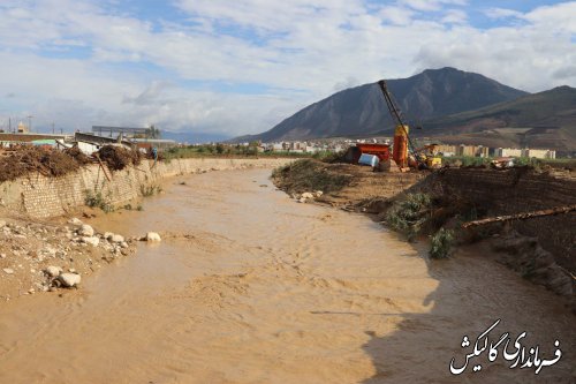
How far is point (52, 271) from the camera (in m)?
10.53
